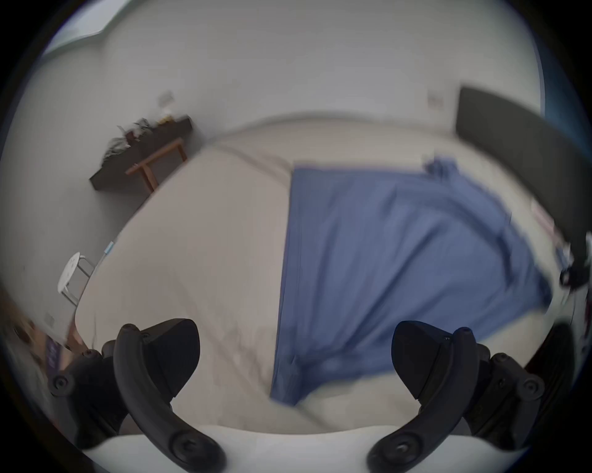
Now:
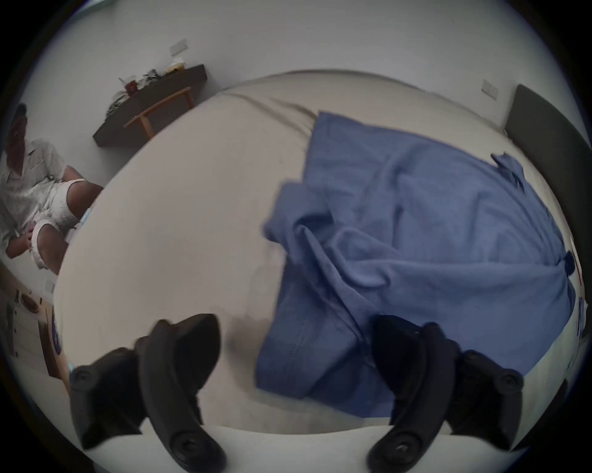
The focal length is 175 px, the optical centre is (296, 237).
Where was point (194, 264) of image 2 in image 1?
[247, 256]
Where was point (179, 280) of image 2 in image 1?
[240, 264]
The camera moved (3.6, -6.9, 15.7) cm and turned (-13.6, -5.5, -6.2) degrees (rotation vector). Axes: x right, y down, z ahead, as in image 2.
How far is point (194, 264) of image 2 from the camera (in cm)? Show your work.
Match in image 1: (247, 256)
Lens distortion: too large to triangulate
Estimated depth ≈ 13.4 cm
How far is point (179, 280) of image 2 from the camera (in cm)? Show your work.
Match in image 1: (240, 264)
Lens distortion: too large to triangulate
Estimated depth ≈ 12.7 cm
